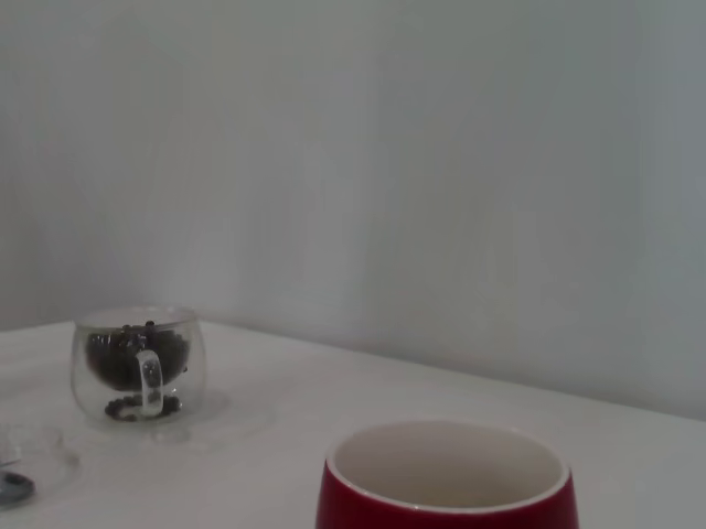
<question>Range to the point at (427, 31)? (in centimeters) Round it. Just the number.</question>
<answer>58</answer>
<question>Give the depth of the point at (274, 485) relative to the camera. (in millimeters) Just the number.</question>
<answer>394</answer>
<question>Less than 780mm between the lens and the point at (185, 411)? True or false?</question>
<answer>True.</answer>
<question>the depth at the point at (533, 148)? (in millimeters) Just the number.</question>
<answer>540</answer>
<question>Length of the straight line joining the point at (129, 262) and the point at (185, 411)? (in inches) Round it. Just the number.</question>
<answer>17</answer>
